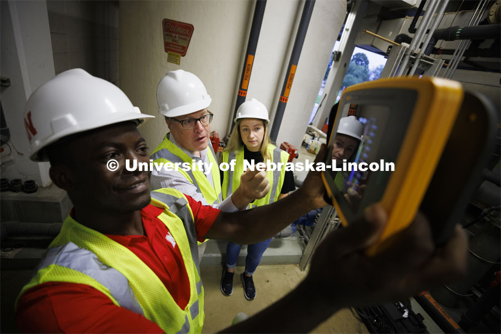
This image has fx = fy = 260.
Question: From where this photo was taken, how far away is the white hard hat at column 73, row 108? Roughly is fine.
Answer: I'd say 51 cm.

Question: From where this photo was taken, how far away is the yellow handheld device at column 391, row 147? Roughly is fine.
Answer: I'd say 36 cm.

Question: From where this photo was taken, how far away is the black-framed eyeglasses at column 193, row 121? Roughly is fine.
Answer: I'd say 94 cm.

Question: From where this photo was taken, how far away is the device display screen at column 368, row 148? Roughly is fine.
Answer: I'd say 42 cm.

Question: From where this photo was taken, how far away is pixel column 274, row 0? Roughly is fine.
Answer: I'd say 126 cm.

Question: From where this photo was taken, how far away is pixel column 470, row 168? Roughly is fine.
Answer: I'd say 32 cm.

